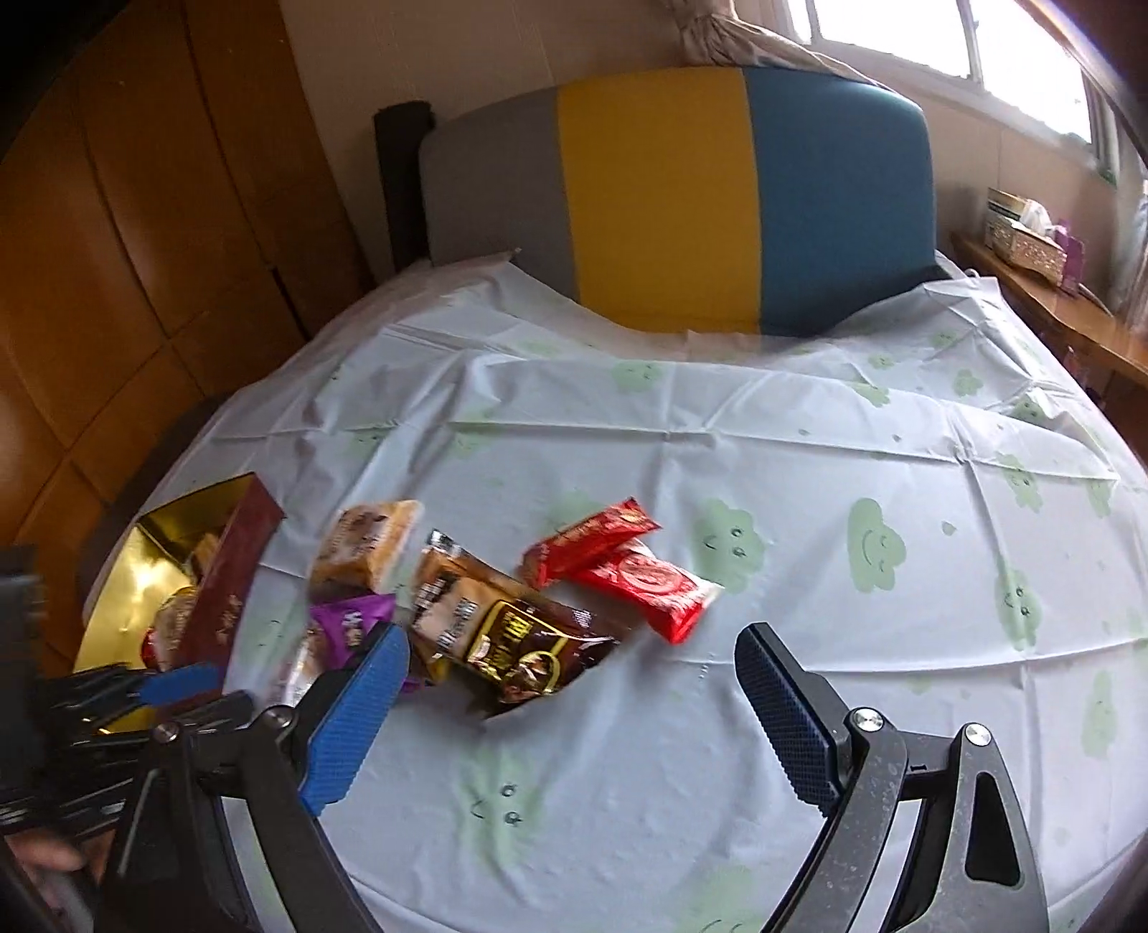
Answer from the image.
For a vector drawn from the small purple packet near (344, 620) to the red foil packet near (600, 532) in image coordinates, does its horizontal component point left or right?
=> Right
In a copy of this image mirrored left-to-right, is the small purple packet near (344, 620) to the right or left of the red foil packet near (600, 532)?
=> Right
